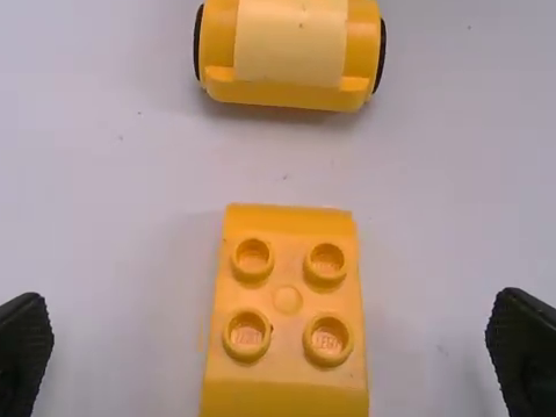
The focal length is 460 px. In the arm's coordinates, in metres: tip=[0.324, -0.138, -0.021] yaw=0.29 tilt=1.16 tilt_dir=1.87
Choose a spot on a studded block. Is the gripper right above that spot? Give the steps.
Studded block: pixel (286, 315)
Where the gripper would land: (271, 316)
Error right in the picture: about 0.003 m
Error up in the picture: about -0.001 m
Picture right, in the arm's axes = (cos(yaw), sin(yaw)) = (cos(0.29), sin(0.29)) = (0.958, 0.286)
Picture up, in the arm's axes = (-sin(yaw), cos(yaw)) = (-0.286, 0.958)
Move = error right * picture right + error up * picture up = 0.003 * (0.958, 0.286) + (-0.001) * (-0.286, 0.958) = (0.003, 0.000) m
New position = tip + move = (0.324, -0.138) + (0.003, 0.000) = (0.327, -0.138) m
Length of the move = sqrt(0.003^2 + 0.000^2) = 0.003 m
Lined up (within 0.02 m)? 0.003 < 0.02, so yes
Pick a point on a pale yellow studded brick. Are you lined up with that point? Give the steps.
Pale yellow studded brick: pixel (293, 9)
Where the gripper would land: (271, 316)
Error right in the picture: about 0.007 m
Error up in the picture: about 0.080 m
Picture right, in the arm's axes = (cos(yaw), sin(yaw)) = (cos(0.29), sin(0.29)) = (0.958, 0.286)
Picture up, in the arm's axes = (-sin(yaw), cos(yaw)) = (-0.286, 0.958)
Move = error right * picture right + error up * picture up = 0.007 * (0.958, 0.286) + 0.080 * (-0.286, 0.958) = (-0.016, 0.079) m
New position = tip + move = (0.324, -0.138) + (-0.016, 0.079) = (0.308, -0.059) m
Length of the move = sqrt((-0.016)^2 + 0.079^2) = 0.081 m
Lined up (within 0.02 m)? 0.081 >= 0.02, so no
